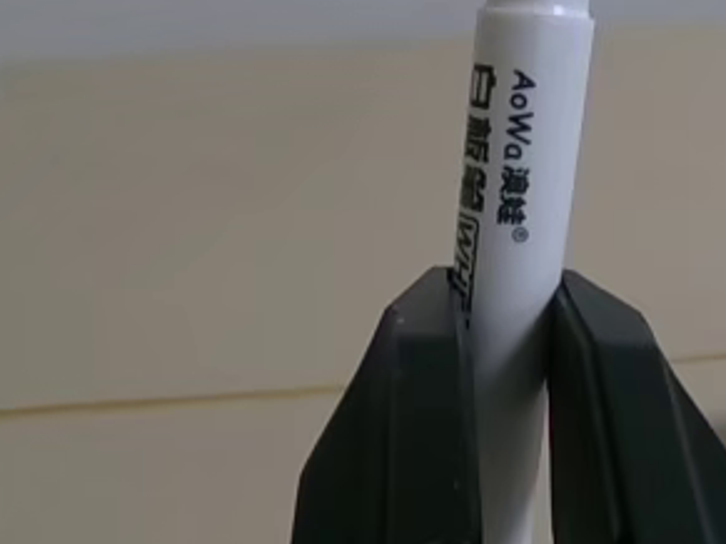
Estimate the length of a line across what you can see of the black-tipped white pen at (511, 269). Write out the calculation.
True span ≈ 1.3 cm
Edge pixels: (455, 263), (559, 275)
Span in the image = √((559 - 455)² + (275 - 263)²) = 105 px
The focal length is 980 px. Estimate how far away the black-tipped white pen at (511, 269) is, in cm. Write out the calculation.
Distance from the camera = focal length · true span / span in the image = 980 · 1.3 / 105 = 12.1 cm
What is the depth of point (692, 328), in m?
0.496
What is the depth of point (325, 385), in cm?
46.3
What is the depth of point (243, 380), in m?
0.470
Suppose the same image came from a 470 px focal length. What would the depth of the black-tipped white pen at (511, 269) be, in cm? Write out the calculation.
Distance from the camera = focal length · true span / span in the image = 470 · 1.3 / 105 = 5.8 cm
